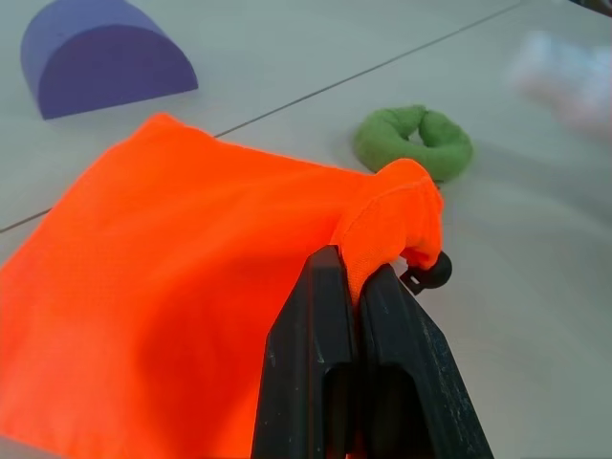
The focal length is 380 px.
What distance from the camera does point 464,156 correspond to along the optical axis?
23.4 cm

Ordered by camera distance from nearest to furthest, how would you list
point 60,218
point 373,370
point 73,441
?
point 373,370
point 73,441
point 60,218

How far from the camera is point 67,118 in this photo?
0.246 meters

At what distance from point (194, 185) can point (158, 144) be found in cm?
3.4

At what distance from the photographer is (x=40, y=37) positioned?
0.229 meters

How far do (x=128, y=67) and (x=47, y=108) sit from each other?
0.193 feet

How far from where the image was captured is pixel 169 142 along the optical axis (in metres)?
0.189

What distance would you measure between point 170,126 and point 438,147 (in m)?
0.160

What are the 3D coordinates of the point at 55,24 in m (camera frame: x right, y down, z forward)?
(-0.155, -0.129, 0.231)

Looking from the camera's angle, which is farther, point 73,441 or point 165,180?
point 165,180

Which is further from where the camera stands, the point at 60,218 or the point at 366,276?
the point at 60,218

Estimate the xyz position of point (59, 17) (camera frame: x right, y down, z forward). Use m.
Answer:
(-0.155, -0.135, 0.234)

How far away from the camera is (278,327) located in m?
0.068

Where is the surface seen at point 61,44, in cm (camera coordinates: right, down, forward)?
(-15.1, -11.6, 23.0)

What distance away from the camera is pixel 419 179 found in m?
0.099

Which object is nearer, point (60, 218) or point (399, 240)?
point (399, 240)

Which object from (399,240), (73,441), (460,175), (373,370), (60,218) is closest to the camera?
(373,370)

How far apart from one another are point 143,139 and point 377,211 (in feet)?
0.485

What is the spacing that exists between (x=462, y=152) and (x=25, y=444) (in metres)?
0.248

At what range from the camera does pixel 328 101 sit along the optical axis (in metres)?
0.298

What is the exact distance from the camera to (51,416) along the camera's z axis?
118mm

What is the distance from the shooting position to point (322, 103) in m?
0.295
